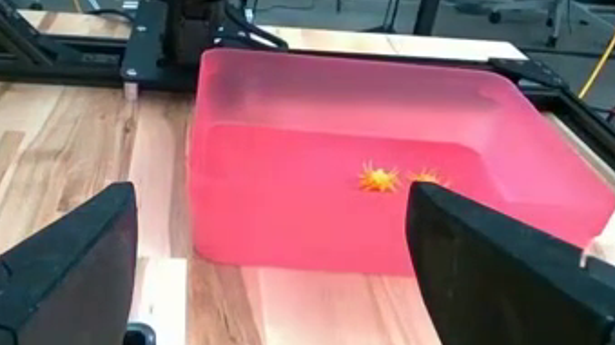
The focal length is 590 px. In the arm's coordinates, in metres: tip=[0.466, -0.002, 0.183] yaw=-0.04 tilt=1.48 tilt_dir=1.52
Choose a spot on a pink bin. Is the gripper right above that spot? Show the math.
Pink bin: pixel (305, 117)
Spot straight below the gripper: below the picture
Offset right in the picture: about 0.075 m
Offset up in the picture: about 0.372 m
Picture right, in the arm's axes = (cos(yaw), sin(yaw)) = (cos(-0.04), sin(-0.04)) = (0.999, -0.040)
Picture up, in the arm's axes = (-sin(yaw), cos(yaw)) = (0.040, 0.999)
Move = offset right * picture right + offset up * picture up = 0.075 * (0.999, -0.040) + 0.372 * (0.040, 0.999) = (0.090, 0.369) m
New position = tip + move = (0.466, -0.002) + (0.090, 0.369) = (0.556, 0.367) m
Length of the move = sqrt(0.090^2 + 0.369^2) = 0.380 m
Lined up (within 0.02 m)? 0.380 >= 0.02, so no
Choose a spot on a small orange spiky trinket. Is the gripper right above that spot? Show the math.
Small orange spiky trinket: pixel (378, 177)
Spot straight below the gripper: below the picture
Offset right in the picture: about 0.125 m
Offset up in the picture: about 0.298 m
Picture right, in the arm's axes = (cos(yaw), sin(yaw)) = (cos(-0.04), sin(-0.04)) = (0.999, -0.040)
Picture up, in the arm's axes = (-sin(yaw), cos(yaw)) = (0.040, 0.999)
Move = offset right * picture right + offset up * picture up = 0.125 * (0.999, -0.040) + 0.298 * (0.040, 0.999) = (0.137, 0.293) m
New position = tip + move = (0.466, -0.002) + (0.137, 0.293) = (0.603, 0.291) m
Length of the move = sqrt(0.137^2 + 0.293^2) = 0.323 m
Lined up (within 0.02 m)? 0.323 >= 0.02, so no
